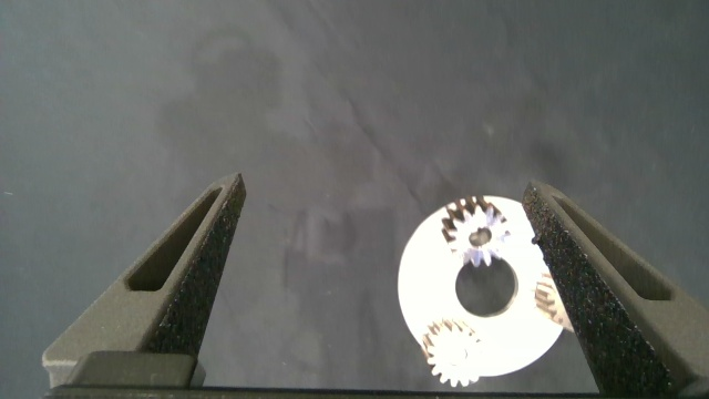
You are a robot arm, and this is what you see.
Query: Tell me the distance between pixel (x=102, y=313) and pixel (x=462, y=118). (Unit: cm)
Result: Approx. 27.6 centimeters
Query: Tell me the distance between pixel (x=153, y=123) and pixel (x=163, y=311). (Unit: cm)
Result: Approx. 26.0 centimeters
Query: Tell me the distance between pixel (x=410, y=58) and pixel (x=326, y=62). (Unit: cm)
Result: Approx. 6.9 centimeters
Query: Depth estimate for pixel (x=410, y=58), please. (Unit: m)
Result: Approx. 0.293 meters
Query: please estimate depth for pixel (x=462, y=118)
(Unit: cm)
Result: Approx. 29.2 centimeters
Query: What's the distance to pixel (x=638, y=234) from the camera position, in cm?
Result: Approx. 29.2 centimeters
